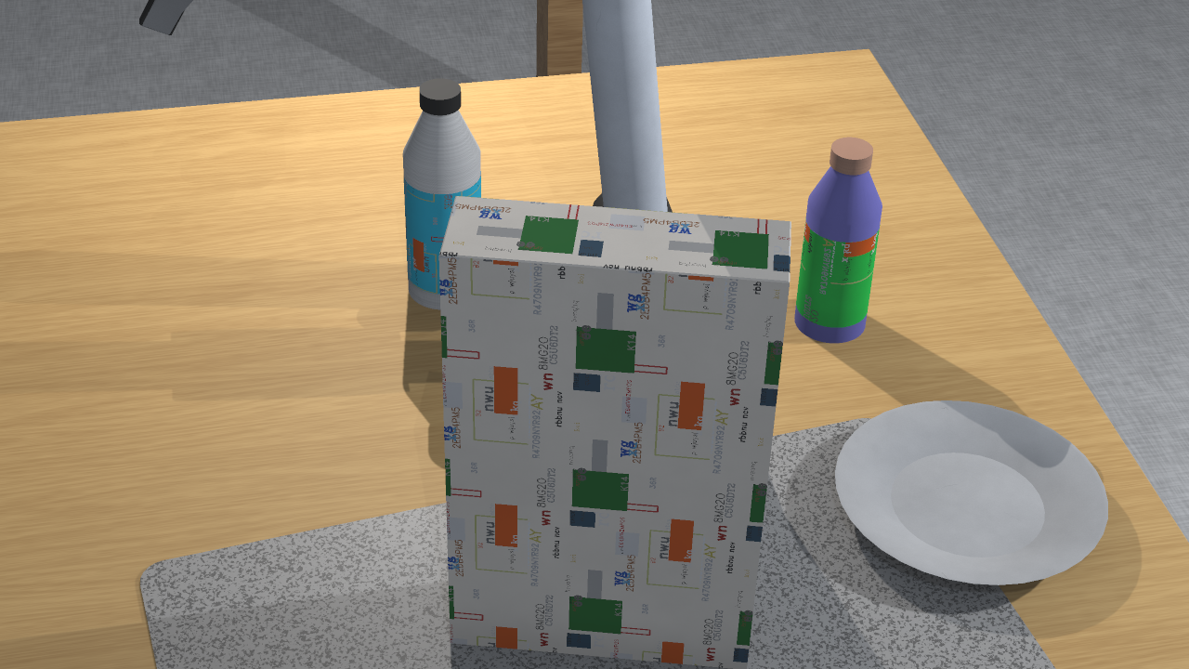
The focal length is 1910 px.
The bottle near (436,182) sits 1.39 m from the camera.
Of the plate near (972,492) and the point at (782,188), nearest the camera position is the plate near (972,492).
The z-distance from the camera to the box near (608,426) is 1.06 m.
The range offset of the point at (878,72) beyond the point at (461,563) is 0.62 m.
Relative to the camera, the point at (411,171) sits at a depth of 1.39 m.
Measured point to point, the plate near (972,492) and the box near (608,426) are 0.35 m apart.
The scene depth at the point at (423,129) is 1.38 m.
The camera's distance to the point at (489,353) comes out to 1.04 m.
